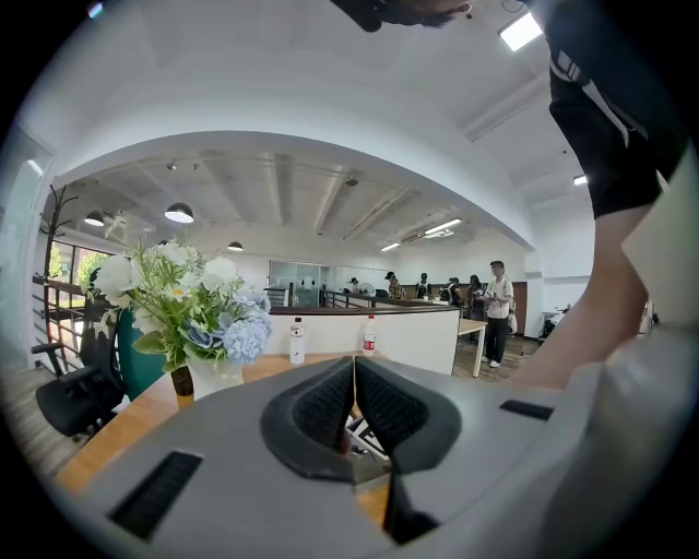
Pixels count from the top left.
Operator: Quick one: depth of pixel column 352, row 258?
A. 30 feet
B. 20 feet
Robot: B.
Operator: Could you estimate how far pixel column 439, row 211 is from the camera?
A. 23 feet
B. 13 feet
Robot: B.
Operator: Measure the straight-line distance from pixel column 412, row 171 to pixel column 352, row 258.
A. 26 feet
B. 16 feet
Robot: B.
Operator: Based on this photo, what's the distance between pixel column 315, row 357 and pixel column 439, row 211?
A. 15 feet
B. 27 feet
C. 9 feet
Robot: A.
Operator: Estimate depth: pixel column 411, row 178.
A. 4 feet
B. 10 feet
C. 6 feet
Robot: A.
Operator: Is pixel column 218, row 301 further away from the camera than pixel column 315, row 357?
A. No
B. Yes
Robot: A.
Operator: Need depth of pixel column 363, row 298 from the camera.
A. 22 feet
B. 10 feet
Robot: B.
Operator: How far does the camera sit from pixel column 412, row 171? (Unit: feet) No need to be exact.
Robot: 4 feet
